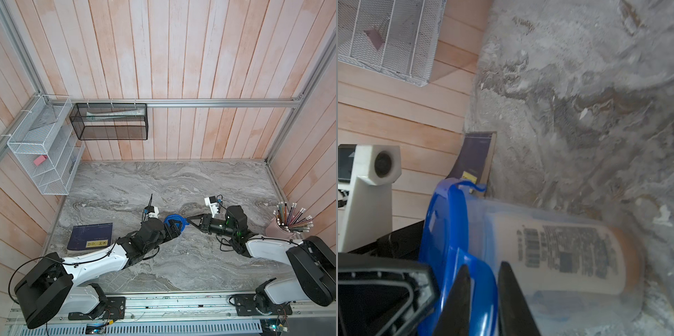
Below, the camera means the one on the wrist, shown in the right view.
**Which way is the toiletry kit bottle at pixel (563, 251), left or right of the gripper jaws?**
Right.

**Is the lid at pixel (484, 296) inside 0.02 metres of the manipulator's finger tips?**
Yes.

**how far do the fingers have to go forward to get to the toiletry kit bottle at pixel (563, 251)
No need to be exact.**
About 3 centimetres.

